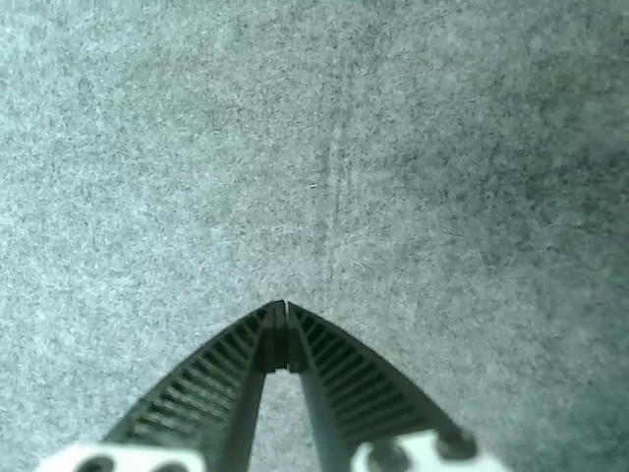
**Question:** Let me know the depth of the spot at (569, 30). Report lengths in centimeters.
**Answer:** 20.5 cm.

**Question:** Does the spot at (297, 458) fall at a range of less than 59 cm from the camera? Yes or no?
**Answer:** Yes.

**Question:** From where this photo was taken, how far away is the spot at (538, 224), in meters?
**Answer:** 0.213 m.

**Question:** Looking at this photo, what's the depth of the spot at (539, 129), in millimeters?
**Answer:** 211 mm.

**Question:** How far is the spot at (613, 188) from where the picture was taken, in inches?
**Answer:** 8.1 in.

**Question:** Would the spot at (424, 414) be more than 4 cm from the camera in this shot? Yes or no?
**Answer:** Yes.

